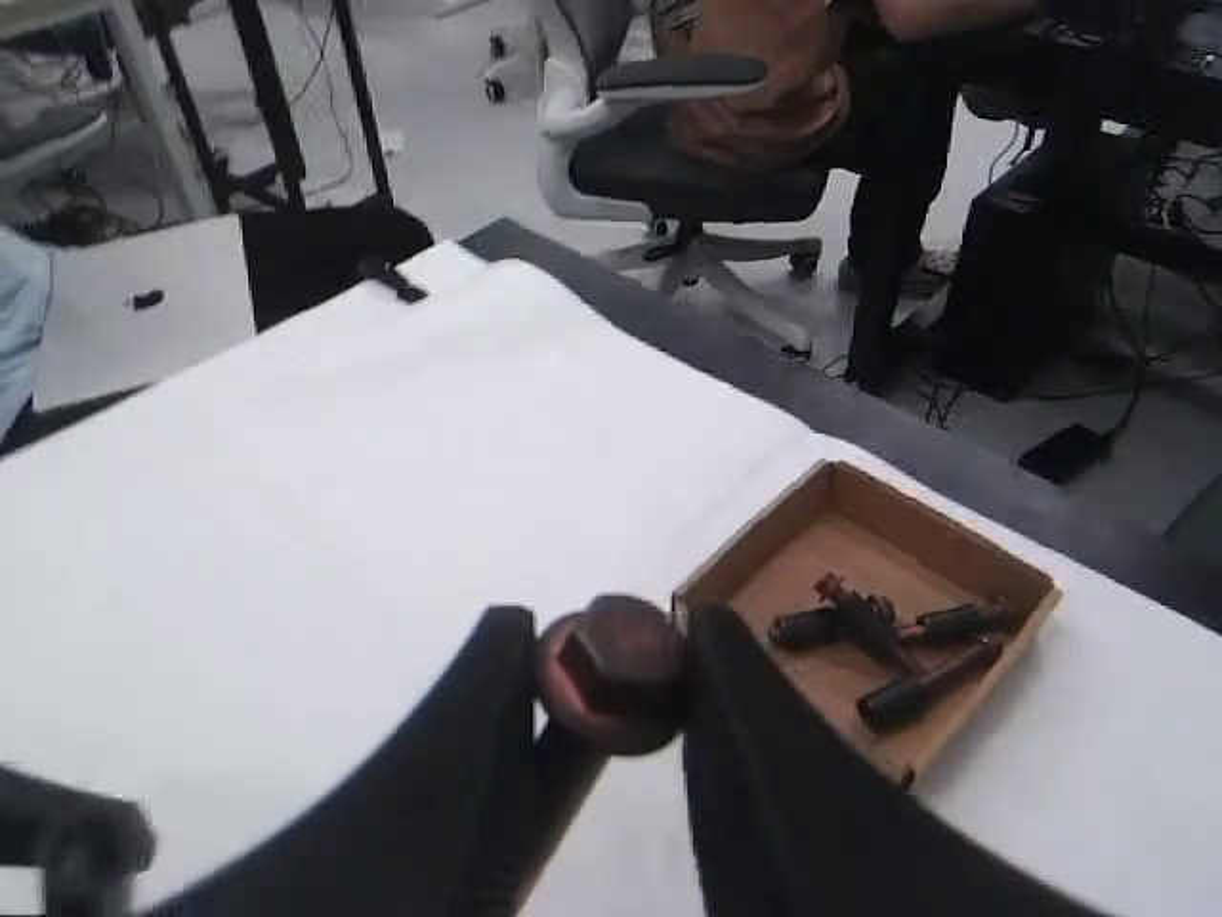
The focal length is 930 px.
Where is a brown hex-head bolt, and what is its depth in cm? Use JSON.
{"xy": [608, 658], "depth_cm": 11.0}
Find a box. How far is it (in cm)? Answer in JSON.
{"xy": [846, 524], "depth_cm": 59.8}
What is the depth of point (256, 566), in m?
0.588
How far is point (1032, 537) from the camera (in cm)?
59.3
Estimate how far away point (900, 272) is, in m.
1.587
